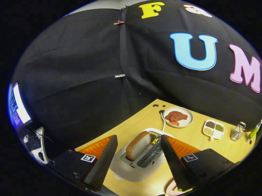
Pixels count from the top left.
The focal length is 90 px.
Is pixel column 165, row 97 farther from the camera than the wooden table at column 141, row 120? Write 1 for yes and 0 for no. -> 1
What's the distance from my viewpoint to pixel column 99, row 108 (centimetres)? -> About 82.3 centimetres.
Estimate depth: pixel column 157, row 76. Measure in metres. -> Roughly 0.703 metres.
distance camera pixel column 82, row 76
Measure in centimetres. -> It's roughly 65.5 centimetres from the lens.
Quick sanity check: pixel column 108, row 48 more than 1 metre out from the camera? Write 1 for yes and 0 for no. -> 0
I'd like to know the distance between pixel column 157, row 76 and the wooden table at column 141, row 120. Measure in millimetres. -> Best guess: 428 millimetres.
